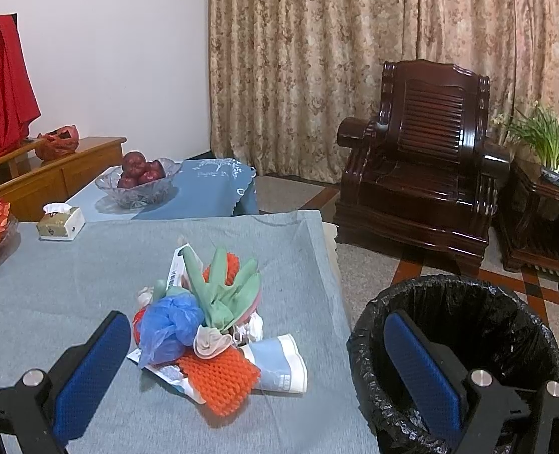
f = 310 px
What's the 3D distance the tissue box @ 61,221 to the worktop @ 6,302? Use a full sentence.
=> The tissue box @ 61,221 and the worktop @ 6,302 are 265 mm apart.
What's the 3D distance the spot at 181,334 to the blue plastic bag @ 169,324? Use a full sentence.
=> The spot at 181,334 and the blue plastic bag @ 169,324 are 19 mm apart.
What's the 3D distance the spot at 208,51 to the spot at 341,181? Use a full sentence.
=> The spot at 208,51 and the spot at 341,181 are 1887 mm apart.
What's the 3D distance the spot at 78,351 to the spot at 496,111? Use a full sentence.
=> The spot at 78,351 and the spot at 496,111 are 2213 mm apart.
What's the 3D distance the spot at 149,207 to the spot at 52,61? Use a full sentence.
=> The spot at 149,207 and the spot at 52,61 are 1395 mm apart.
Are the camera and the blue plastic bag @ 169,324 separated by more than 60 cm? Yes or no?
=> no
